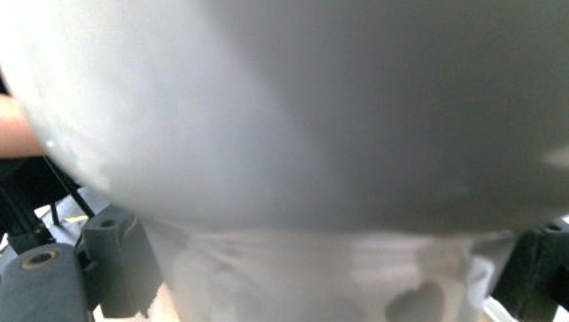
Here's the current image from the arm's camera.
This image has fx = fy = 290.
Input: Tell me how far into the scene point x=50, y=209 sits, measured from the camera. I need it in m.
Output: 1.50 m
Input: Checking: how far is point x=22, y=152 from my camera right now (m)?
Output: 0.33 m
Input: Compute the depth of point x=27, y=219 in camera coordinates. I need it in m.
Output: 1.20 m
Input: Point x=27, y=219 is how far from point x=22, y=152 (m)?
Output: 1.19 m
